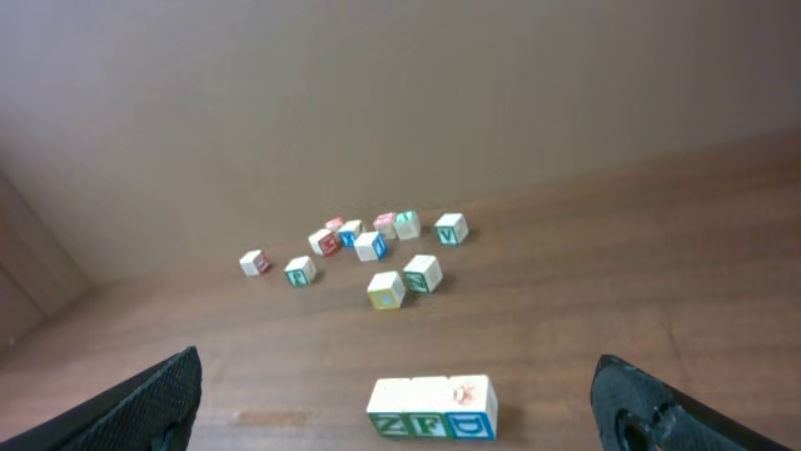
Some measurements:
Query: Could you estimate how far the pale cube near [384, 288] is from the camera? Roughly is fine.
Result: 0.44 metres
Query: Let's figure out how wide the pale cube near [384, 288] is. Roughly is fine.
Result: 0.04 metres
